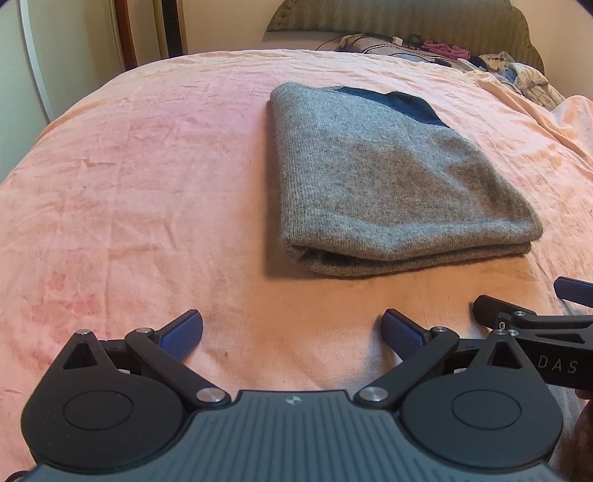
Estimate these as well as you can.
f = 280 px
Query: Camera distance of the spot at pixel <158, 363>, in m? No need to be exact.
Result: Looks like 0.07 m.
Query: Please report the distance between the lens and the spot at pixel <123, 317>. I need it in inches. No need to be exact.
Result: Depth: 5 in.
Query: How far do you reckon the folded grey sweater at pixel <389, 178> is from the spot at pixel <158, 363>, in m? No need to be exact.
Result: I'd say 0.17 m.
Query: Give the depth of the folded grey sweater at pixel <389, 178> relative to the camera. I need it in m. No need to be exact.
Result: It's 0.18 m away.
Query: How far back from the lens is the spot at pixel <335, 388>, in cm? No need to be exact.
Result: The spot at pixel <335, 388> sits about 12 cm away.
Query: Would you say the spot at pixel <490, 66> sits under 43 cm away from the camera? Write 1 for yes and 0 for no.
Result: 0
